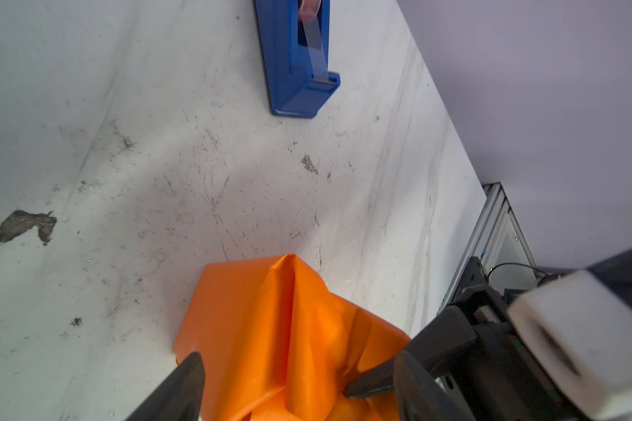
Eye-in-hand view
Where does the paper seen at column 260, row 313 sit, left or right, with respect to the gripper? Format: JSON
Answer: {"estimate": "left"}
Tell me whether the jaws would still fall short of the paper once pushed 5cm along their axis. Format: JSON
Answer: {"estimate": false}
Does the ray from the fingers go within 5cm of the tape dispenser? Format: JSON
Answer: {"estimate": false}
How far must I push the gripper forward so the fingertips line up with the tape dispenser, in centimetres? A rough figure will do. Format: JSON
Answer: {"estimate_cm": 23}
